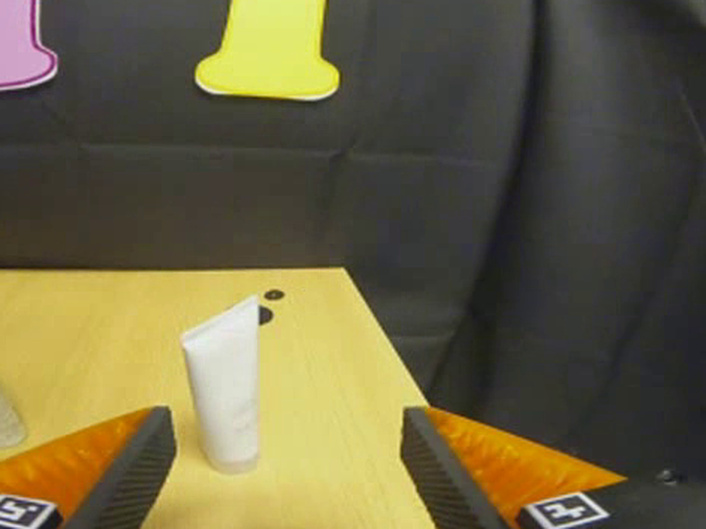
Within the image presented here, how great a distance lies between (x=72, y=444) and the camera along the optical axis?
10.0cm

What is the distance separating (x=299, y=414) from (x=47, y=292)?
0.361 meters

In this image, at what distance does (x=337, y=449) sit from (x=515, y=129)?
53.7 cm

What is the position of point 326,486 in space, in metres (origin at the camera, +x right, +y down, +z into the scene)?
(-0.012, 0.168, 0.268)

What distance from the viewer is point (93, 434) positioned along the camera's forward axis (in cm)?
10.9

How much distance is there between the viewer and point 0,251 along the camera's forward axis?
47.7 cm

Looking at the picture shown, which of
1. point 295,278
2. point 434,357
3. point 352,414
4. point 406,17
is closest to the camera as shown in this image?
point 352,414

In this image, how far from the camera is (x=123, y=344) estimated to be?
38.4 centimetres

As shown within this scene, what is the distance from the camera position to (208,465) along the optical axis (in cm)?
27.0

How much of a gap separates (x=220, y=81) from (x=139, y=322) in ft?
1.029

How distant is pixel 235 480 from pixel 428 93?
0.523 meters

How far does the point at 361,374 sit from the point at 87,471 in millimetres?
328

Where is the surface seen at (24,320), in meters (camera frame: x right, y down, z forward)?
(-0.344, 0.069, 0.383)

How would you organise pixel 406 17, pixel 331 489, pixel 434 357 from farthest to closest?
pixel 434 357, pixel 406 17, pixel 331 489

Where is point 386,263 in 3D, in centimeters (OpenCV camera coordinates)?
(5.0, -0.1, 66.5)

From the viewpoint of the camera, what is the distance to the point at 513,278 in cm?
69.1

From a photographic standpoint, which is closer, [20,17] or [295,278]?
[20,17]

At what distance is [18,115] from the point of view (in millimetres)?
390

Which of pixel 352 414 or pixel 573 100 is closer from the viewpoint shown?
pixel 352 414

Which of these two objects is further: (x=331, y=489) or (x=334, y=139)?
(x=334, y=139)

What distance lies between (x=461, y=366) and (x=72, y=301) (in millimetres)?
651

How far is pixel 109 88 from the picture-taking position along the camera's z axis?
41.6cm

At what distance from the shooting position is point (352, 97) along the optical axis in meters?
0.512
